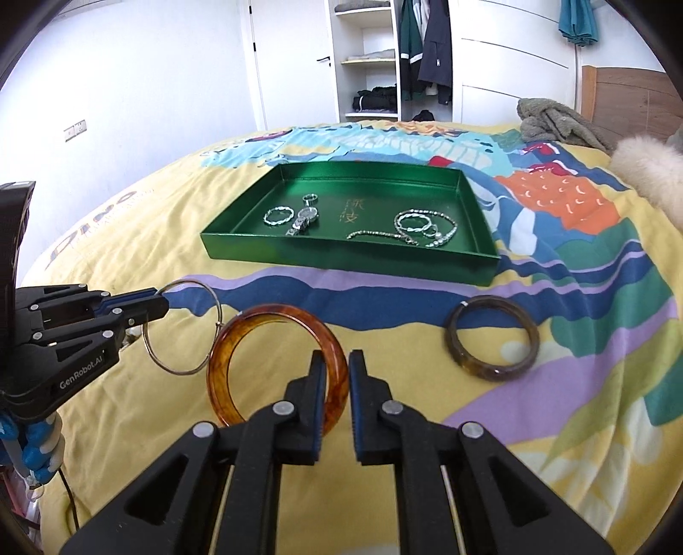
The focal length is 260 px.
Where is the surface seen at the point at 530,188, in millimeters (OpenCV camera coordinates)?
(316, -162, 323)

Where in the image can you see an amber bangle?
[273,363]

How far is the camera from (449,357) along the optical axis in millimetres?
165

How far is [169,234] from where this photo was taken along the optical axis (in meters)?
0.339

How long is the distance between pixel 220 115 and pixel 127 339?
2380 mm

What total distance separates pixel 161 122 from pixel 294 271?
6.742ft

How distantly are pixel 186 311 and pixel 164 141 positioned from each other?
199.9cm

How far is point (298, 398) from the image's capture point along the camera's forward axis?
84 millimetres

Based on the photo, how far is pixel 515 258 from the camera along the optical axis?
8.56 inches

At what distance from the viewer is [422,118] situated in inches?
53.99

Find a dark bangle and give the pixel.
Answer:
[491, 337]

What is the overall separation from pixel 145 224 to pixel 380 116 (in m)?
1.546

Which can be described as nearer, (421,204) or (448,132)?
(421,204)

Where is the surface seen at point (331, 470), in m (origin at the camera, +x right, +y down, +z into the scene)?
(-0.004, 0.100, 0.118)

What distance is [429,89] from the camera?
1.204m

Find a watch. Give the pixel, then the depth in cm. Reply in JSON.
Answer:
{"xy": [305, 220], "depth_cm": 28.9}

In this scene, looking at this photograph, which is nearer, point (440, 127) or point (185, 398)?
point (185, 398)

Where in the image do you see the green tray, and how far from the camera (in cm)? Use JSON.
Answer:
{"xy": [342, 252], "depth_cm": 22.6}

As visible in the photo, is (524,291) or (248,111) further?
(248,111)

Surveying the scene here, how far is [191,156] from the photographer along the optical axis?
85.3 centimetres

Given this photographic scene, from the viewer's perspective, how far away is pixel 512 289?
190mm
